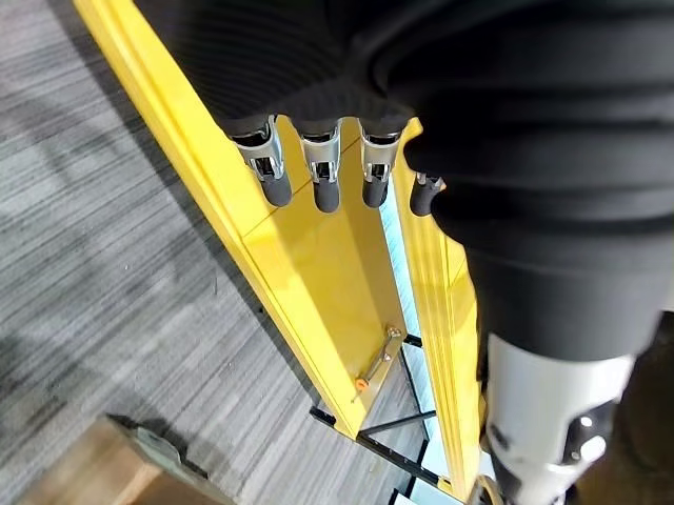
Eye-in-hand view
The estimated depth of the point at 117,127 from the camera is 56.1 cm.
Checking the point at 44,355 against the point at 221,65, the farther from the camera turns out to be the point at 44,355.
Between the point at 450,258 and the point at 646,153, the one that comes first in depth is the point at 646,153.
